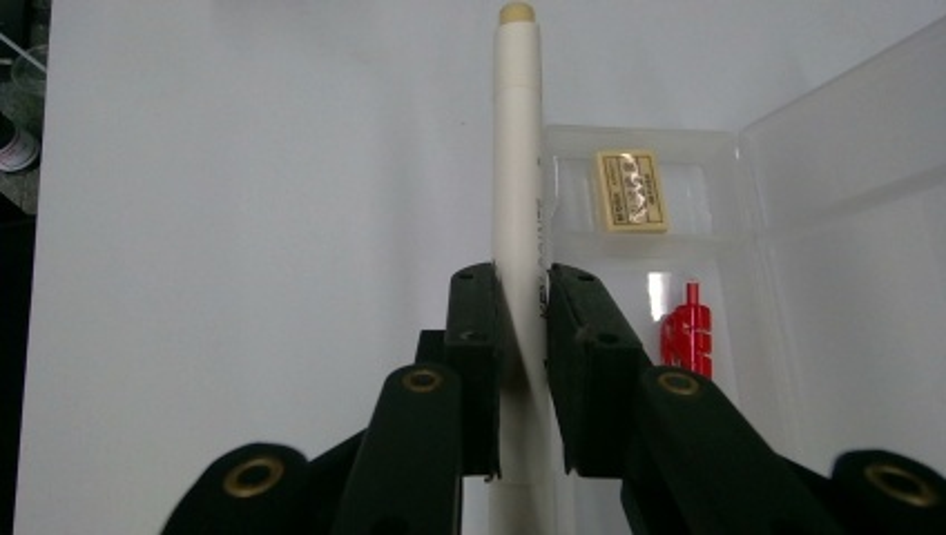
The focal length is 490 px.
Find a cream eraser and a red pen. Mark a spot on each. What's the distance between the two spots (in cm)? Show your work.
Cream eraser: at (632, 208), depth ~ 17.2 cm
Red pen: at (683, 328), depth ~ 16.2 cm
Difference in the image plane ~ 4.4 cm
Depth difference = 17.2 - 16.2 = 1.0 cm
Distance = sqrt(difference in the image plane**2 + depth difference**2) = sqrt(4.4**2 + 1.0**2) = 4.5 cm
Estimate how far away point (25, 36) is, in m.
1.016
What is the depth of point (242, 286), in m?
0.171
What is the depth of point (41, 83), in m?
0.970
